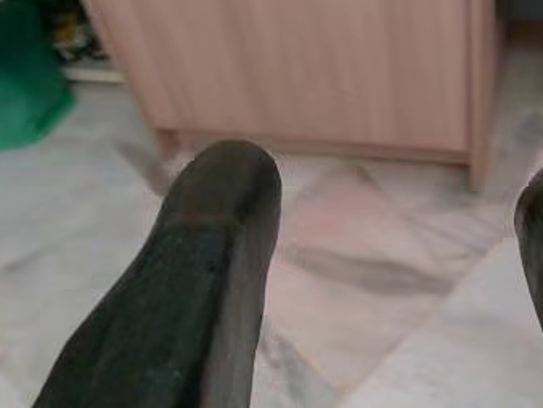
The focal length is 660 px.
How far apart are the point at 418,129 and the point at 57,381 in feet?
2.959

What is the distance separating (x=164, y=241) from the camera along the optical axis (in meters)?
0.075

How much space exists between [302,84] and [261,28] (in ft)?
0.344

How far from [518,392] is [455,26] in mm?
458

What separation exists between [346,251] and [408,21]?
352mm

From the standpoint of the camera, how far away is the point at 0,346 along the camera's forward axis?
3.282 feet

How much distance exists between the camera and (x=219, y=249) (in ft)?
0.239

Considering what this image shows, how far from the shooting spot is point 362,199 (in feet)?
3.361

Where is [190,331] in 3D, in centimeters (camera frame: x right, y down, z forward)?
(-0.7, 1.2, 6.3)

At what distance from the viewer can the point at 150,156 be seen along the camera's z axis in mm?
1215

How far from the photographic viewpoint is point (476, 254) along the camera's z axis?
91.1cm

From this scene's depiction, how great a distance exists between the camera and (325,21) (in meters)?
0.839

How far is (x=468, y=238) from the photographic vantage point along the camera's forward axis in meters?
0.930

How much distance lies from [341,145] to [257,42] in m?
0.219

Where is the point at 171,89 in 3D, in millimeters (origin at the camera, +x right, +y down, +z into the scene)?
(-156, -183, 1036)

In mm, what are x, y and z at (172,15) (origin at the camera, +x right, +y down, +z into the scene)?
(-138, -267, 919)

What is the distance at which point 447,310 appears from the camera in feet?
2.837

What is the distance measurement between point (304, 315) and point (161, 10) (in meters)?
0.472
